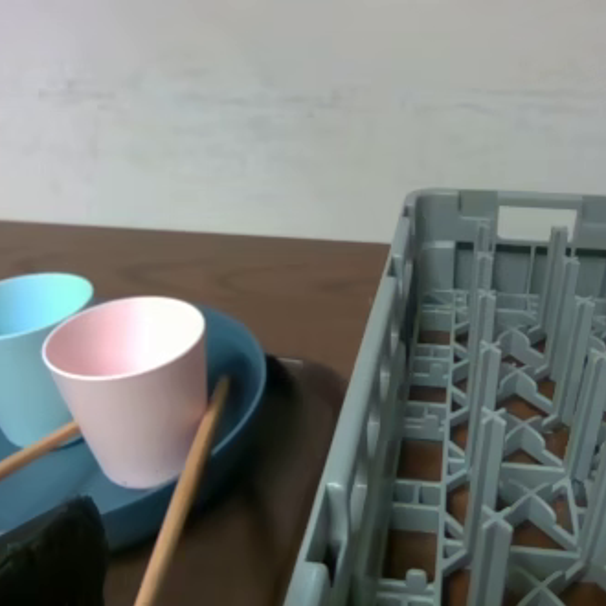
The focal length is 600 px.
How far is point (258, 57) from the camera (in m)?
0.553
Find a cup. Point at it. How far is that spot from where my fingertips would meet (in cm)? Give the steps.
Where the fingertips would meet: pixel (384, 546), depth ~ 9.5 cm
Cup: pixel (127, 349), depth ~ 32.8 cm
Forward = object depth - fingertip depth = 32.8 - 9.5 = 23.3 cm
Right of the fingertips ~ -14.2 cm
Down from the fingertips ~ -2.3 cm
Total distance = sqrt(forward**2 + right**2 + down**2) = sqrt(23.3**2 + (-14.2)**2 + (-2.3)**2) = 27.4 cm
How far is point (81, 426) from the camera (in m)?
0.294
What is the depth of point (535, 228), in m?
0.485
